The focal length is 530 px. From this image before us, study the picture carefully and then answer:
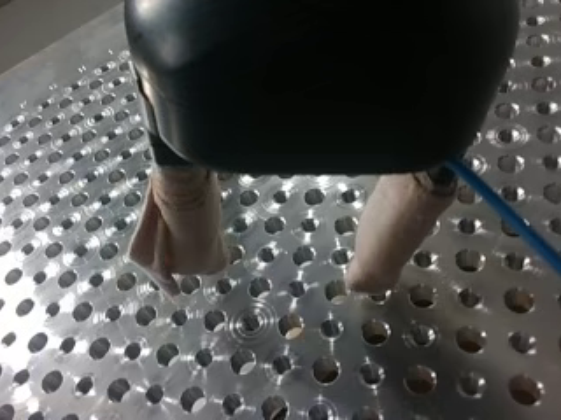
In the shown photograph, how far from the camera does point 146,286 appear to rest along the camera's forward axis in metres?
0.206

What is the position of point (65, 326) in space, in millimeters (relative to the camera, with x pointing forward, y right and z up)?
(204, -83, -45)

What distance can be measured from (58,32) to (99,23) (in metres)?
1.775

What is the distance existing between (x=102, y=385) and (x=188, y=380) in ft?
0.106

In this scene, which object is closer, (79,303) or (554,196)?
(554,196)

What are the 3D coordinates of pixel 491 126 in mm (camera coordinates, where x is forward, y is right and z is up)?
(214, 83, 33)

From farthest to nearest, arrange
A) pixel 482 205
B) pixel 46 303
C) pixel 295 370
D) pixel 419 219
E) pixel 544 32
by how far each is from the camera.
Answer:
1. pixel 544 32
2. pixel 46 303
3. pixel 482 205
4. pixel 295 370
5. pixel 419 219

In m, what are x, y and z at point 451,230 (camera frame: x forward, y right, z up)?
(0.188, 0.060, -0.007)

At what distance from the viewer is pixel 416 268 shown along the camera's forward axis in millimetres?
182

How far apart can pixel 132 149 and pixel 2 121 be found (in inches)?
3.99

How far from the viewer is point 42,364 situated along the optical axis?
195 mm

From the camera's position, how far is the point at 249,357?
177 mm

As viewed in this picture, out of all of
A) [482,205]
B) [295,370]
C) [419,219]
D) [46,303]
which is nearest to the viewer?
[419,219]

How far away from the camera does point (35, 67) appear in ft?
1.103

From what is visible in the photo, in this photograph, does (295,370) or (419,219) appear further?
(295,370)

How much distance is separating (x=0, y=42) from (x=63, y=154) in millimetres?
2029

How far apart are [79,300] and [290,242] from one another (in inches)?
3.46

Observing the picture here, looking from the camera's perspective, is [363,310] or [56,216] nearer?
[363,310]

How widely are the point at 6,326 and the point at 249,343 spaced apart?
105mm

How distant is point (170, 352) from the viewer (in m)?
0.186

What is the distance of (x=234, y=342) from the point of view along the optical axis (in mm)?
181

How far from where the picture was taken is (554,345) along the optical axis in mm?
156

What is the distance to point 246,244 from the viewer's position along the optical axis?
207mm
